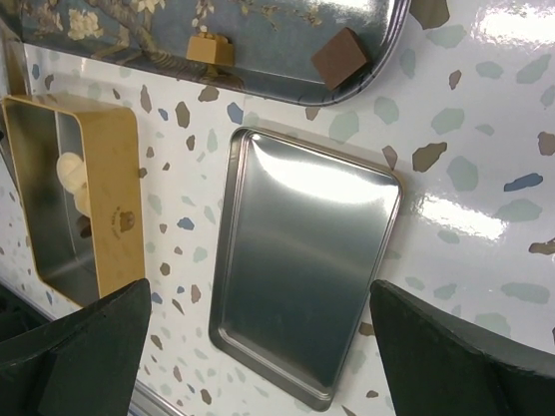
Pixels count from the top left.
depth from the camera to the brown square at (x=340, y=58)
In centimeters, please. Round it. 20 cm
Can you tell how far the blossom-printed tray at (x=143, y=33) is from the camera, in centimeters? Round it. 28 cm
